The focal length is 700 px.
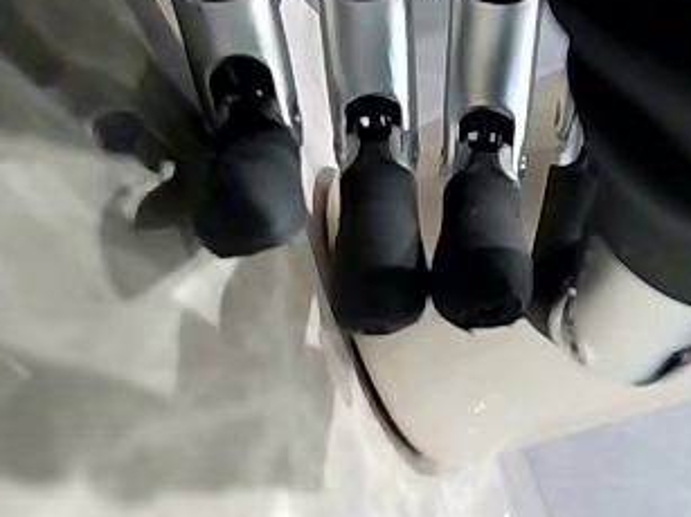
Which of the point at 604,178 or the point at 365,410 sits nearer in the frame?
the point at 604,178

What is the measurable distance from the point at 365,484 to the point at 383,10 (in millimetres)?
98

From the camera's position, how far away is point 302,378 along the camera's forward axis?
5.50 inches

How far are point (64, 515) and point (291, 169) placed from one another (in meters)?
0.060

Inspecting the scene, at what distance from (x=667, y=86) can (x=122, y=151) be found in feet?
0.249

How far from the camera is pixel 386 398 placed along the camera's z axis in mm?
176

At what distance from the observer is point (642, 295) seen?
0.314ft

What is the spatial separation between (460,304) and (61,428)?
2.68 inches

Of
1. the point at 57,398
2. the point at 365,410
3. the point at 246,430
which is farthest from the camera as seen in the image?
the point at 365,410

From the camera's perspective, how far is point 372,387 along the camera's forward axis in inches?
7.04

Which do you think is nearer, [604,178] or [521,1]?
[604,178]

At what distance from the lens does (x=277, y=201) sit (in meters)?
0.111

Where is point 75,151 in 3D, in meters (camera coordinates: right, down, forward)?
(-0.034, -0.014, 0.097)

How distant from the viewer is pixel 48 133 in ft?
0.306

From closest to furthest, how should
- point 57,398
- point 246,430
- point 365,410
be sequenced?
1. point 57,398
2. point 246,430
3. point 365,410

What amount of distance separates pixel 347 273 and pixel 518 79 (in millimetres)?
50

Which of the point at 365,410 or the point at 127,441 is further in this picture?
the point at 365,410

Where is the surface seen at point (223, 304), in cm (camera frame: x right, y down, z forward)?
(-2.0, 0.8, 12.1)

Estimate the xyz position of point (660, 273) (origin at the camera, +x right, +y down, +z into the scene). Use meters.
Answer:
(0.041, 0.002, 0.087)

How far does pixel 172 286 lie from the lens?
10.8cm

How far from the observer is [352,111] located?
0.148 metres

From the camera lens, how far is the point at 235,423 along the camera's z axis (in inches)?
4.44
